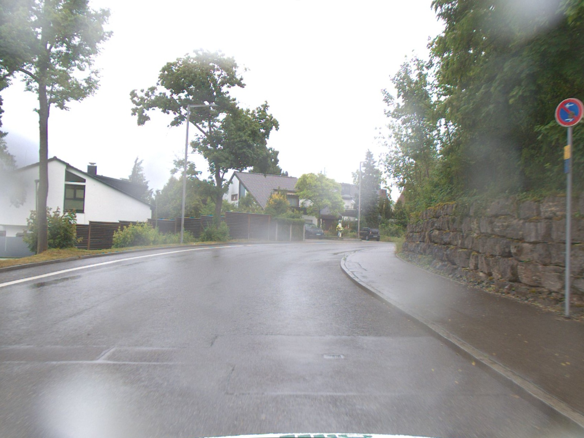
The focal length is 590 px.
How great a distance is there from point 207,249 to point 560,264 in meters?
22.3

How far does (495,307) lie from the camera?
387 inches

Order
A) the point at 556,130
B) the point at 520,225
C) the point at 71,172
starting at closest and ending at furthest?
the point at 556,130, the point at 520,225, the point at 71,172

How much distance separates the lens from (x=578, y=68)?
1242 cm

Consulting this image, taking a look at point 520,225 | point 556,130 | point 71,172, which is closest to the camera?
point 556,130

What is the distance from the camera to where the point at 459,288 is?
12.5 meters

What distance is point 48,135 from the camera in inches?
849

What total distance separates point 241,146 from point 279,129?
4.49 meters

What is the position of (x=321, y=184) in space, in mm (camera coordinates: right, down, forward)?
(3188, -3641, 64982)

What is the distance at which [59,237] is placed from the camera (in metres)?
22.7

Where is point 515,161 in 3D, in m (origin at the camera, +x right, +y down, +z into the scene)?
(5.69, -1.40, 14.98)

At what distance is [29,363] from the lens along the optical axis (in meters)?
6.27

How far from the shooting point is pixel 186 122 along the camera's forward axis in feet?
134

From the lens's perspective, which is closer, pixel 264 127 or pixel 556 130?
pixel 556 130

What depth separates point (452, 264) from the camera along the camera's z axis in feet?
53.7

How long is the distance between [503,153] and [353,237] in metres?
44.7

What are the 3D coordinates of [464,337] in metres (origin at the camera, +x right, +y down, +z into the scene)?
(2.15, 1.41, 7.35)

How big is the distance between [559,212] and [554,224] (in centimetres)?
33

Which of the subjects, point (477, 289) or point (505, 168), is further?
point (505, 168)

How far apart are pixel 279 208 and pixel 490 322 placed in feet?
162

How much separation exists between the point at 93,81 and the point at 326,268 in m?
11.2

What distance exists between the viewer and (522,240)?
1181 centimetres

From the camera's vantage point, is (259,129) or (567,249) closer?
(567,249)
